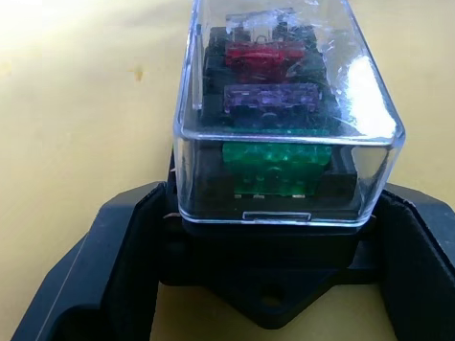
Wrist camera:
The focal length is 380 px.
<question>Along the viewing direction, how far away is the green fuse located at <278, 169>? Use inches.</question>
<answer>2.8 inches</answer>
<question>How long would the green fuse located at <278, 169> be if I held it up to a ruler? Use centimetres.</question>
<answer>1.8 centimetres</answer>
